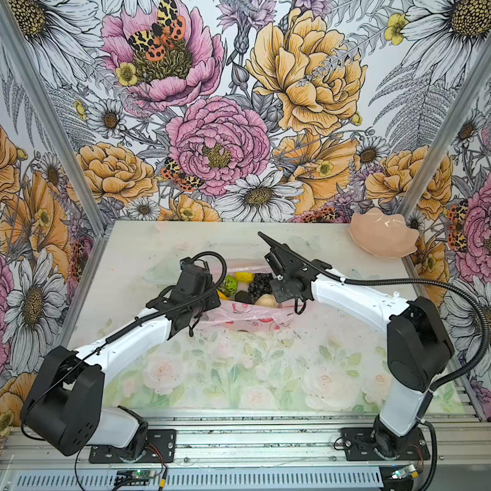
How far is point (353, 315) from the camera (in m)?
0.574
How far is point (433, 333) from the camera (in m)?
0.499
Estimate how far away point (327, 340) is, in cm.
94.2
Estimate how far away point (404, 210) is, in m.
1.195
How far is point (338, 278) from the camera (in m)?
0.614
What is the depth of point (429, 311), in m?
0.498
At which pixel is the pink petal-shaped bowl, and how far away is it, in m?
(385, 234), 1.210 m
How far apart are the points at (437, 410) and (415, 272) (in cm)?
50.6
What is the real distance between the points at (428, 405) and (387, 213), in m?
0.851
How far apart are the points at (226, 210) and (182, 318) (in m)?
0.673
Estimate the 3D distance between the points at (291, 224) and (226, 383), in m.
0.684
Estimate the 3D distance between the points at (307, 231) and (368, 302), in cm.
72.0
